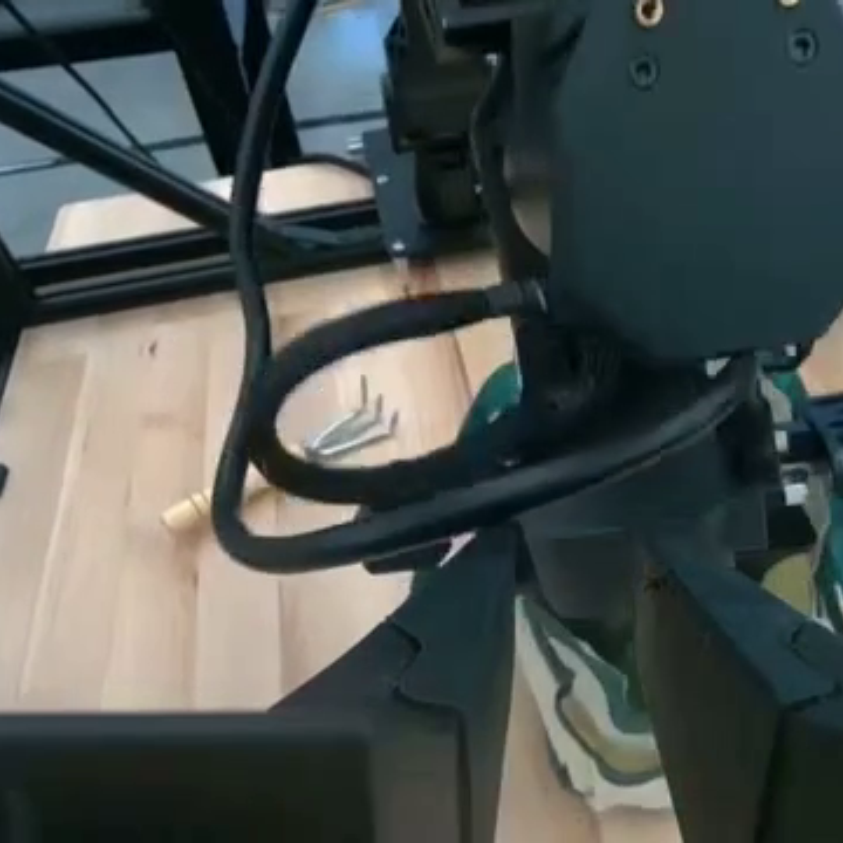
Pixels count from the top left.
**700 millimetres forward along the gripper axis — would that still leave it short of the wooden handle? (yes/no)**
no

**Is the wooden handle right of the gripper or left of it?**
left

